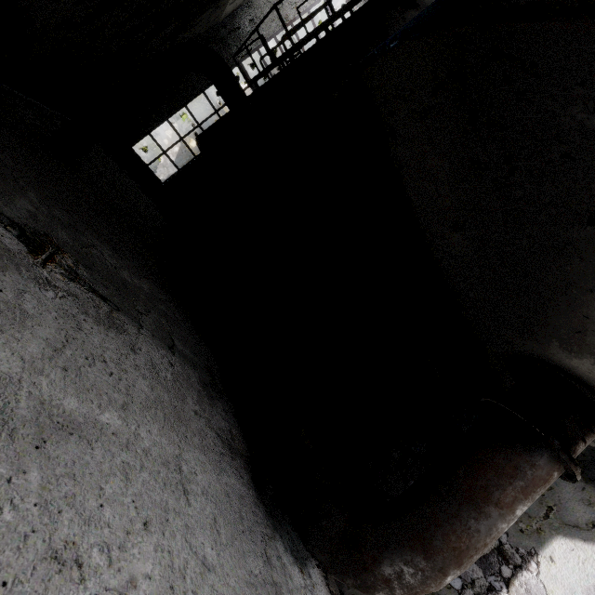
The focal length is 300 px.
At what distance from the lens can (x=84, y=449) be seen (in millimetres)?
1804

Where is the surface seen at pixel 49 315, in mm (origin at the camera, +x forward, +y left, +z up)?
(2430, 2023, -148)

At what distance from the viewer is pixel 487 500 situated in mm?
2088

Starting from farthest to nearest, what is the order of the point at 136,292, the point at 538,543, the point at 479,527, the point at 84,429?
the point at 136,292, the point at 538,543, the point at 479,527, the point at 84,429

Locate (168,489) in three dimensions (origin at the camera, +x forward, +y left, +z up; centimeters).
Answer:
(214, 93, -138)

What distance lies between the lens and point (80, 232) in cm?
430

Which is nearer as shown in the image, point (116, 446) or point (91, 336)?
point (116, 446)

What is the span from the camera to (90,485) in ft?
5.49

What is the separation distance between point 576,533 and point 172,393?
3.91 meters

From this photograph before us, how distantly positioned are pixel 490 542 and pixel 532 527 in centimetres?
106

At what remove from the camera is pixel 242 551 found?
2.31m

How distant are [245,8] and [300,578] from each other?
2309 cm

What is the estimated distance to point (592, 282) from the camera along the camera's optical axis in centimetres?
151

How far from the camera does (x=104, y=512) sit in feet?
5.34

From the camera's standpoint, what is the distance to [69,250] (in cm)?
359

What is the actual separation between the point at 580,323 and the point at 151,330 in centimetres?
419

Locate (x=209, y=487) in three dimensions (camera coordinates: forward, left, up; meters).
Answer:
(2.55, 0.75, -1.63)

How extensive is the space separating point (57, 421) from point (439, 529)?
8.59ft

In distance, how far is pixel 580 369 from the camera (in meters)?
2.04

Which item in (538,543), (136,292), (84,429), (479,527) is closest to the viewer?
(84,429)

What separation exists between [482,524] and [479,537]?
0.09 metres

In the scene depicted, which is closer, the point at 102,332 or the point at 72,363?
the point at 72,363

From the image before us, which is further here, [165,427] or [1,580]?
[165,427]
